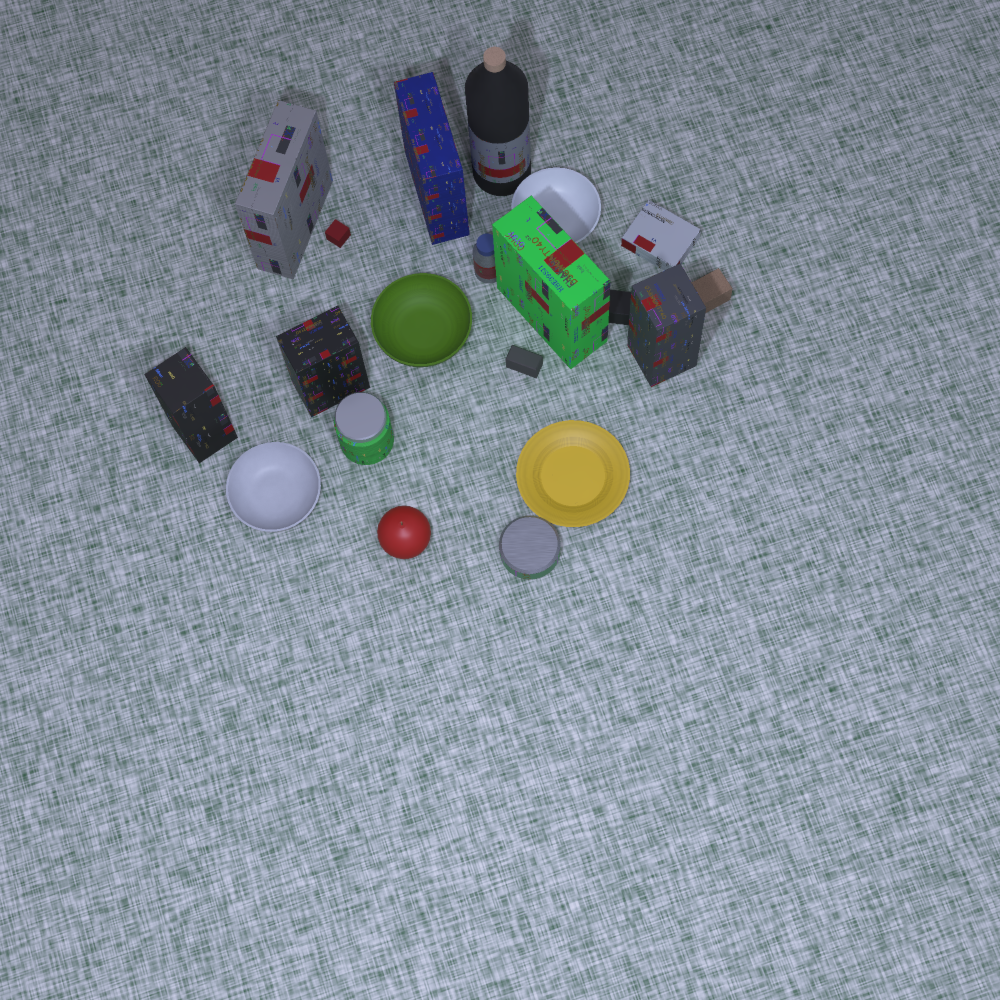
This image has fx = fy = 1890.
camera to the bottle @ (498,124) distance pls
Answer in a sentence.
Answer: From where the picture was taken, the bottle @ (498,124) is about 2.6 m away.
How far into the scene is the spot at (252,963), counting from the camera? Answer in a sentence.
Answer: The camera depth at the spot at (252,963) is 2.5 m.
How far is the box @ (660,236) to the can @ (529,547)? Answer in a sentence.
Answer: The actual distance between the box @ (660,236) and the can @ (529,547) is close to 0.5 m.
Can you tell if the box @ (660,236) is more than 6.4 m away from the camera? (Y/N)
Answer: N
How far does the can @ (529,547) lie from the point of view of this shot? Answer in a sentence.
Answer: Along the camera's viewing axis, the can @ (529,547) is 2.6 m out.
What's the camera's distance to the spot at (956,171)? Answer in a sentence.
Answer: The spot at (956,171) appears at a camera distance of 2.8 m.
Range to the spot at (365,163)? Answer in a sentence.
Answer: From the lens, the spot at (365,163) is about 2.8 m away.
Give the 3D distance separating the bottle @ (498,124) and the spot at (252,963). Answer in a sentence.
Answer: From the bottle @ (498,124) to the spot at (252,963) it is 1.2 m.
